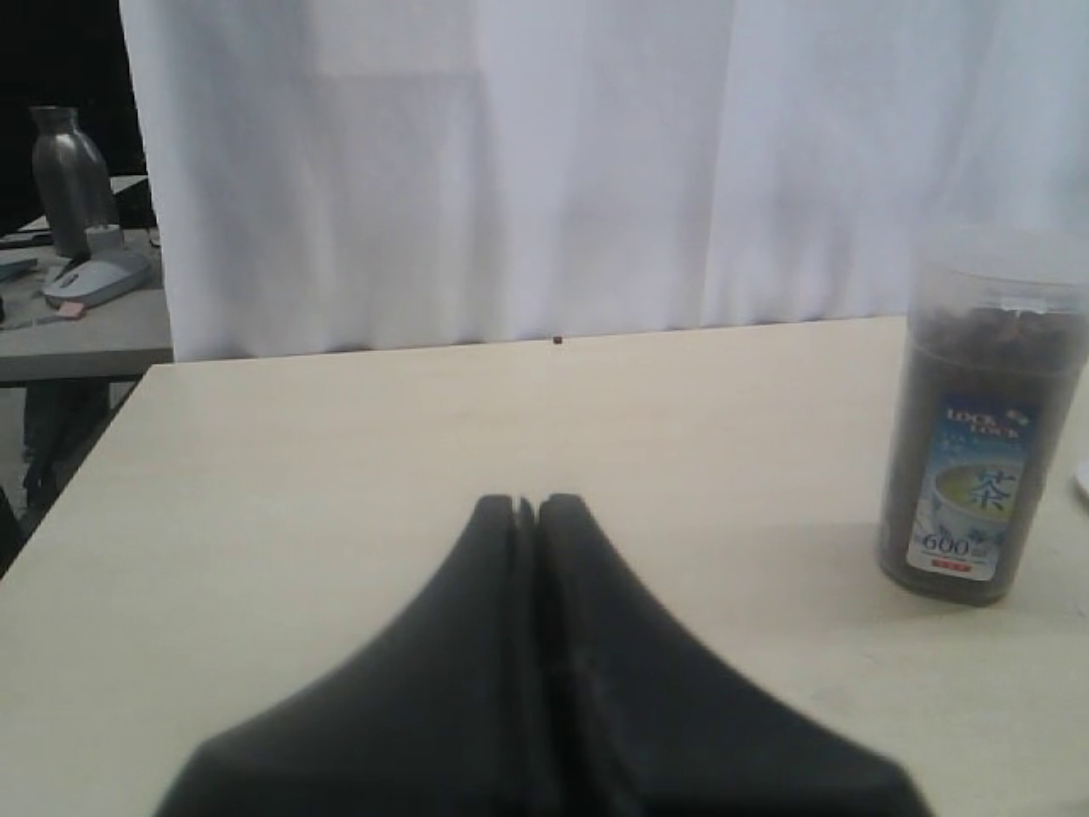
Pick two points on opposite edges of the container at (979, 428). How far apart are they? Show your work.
Real span ≈ 17.6 cm
Edge pixels: (960, 603), (1012, 233)
Span in pixels = sqrt((1012 - 960)^2 + (603 - 233)^2) = 374 px
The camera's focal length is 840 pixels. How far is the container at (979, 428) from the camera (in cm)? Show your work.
Depth = focal length * real span / span in pixels = 840 * 17.6 / 374 = 39.5 cm
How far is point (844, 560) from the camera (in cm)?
43.9
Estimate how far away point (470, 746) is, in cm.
5.7
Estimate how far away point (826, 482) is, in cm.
50.5
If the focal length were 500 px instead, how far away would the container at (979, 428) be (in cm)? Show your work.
Depth = focal length * real span / span in pixels = 500 * 17.6 / 374 = 23.5 cm
